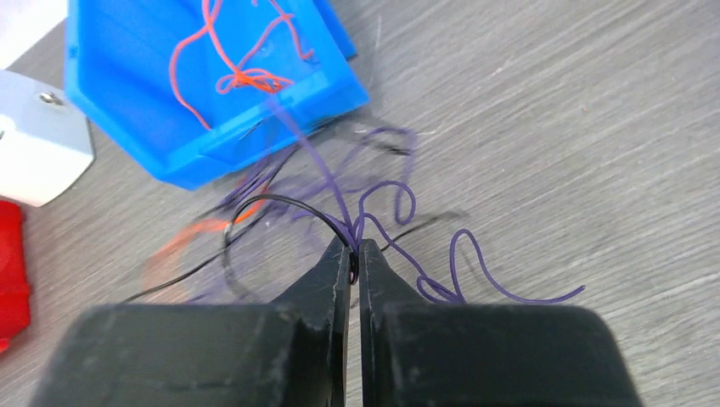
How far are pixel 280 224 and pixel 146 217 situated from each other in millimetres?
144

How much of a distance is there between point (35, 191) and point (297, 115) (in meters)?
0.324

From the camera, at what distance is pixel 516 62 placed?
0.749 ft

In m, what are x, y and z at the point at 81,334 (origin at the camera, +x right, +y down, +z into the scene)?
(-0.025, 0.012, 0.033)

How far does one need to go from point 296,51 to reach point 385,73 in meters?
0.083

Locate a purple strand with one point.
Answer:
(466, 233)

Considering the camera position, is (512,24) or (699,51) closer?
(699,51)

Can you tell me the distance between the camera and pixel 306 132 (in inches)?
9.81

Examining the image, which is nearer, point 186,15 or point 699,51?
point 699,51

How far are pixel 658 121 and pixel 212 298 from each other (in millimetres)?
302

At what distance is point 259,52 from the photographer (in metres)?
0.314

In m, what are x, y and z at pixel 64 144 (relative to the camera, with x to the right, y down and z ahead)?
(-0.288, -0.059, 0.353)

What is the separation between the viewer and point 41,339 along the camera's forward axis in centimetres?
33.7

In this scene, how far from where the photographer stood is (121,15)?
261 mm

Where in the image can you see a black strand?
(272, 197)

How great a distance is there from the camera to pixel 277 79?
29.5 cm

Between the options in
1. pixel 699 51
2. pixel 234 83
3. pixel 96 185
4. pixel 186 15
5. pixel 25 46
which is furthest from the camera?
pixel 25 46

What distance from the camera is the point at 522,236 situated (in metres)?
0.203

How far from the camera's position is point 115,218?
339mm
